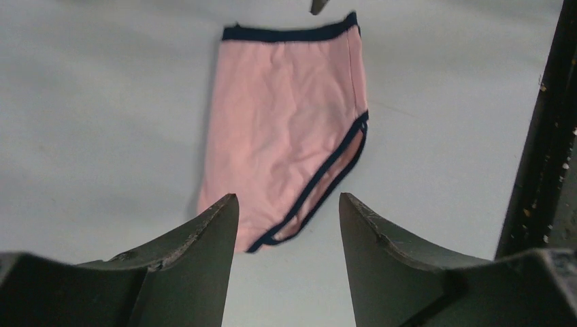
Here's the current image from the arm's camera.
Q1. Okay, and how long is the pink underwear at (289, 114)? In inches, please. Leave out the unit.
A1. 8.5

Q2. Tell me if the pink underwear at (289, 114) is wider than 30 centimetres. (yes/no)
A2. No

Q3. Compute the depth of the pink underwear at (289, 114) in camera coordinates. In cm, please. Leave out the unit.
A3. 28.6

